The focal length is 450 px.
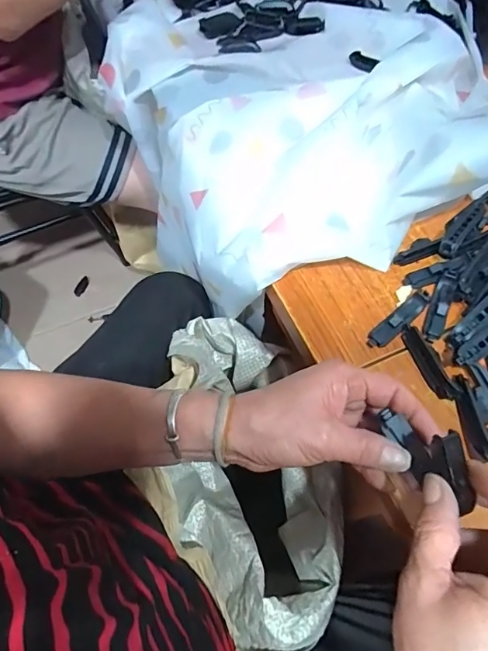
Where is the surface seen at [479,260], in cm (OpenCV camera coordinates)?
(22.3, -6.2, 42.8)

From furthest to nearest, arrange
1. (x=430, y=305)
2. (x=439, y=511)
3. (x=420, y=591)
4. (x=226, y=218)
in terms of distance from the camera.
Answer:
(x=226, y=218), (x=430, y=305), (x=439, y=511), (x=420, y=591)

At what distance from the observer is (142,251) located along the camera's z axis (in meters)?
1.05

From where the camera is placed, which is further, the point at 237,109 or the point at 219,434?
the point at 237,109

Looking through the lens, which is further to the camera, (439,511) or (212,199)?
(212,199)

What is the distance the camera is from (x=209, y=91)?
21.05 inches

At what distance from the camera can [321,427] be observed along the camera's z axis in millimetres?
284

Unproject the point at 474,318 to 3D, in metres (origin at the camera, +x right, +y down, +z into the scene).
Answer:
(0.209, -0.006, 0.411)

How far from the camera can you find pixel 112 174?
28.61 inches

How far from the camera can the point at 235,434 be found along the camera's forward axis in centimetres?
29.3

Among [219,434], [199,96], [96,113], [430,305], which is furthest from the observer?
[96,113]

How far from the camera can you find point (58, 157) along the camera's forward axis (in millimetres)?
699

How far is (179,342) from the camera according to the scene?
50.7 centimetres

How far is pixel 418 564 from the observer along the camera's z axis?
23.5 cm

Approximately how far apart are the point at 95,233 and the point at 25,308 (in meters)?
0.26

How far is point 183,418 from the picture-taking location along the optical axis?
30.0 centimetres

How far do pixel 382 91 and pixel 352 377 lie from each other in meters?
0.35

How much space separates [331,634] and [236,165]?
47.7cm

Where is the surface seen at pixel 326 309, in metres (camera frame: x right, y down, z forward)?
(0.079, -0.016, 0.435)

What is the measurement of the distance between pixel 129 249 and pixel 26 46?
0.48 m

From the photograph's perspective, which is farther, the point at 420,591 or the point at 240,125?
the point at 240,125

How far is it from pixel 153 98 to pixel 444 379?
48.1cm

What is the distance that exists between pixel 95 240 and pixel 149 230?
0.24 m
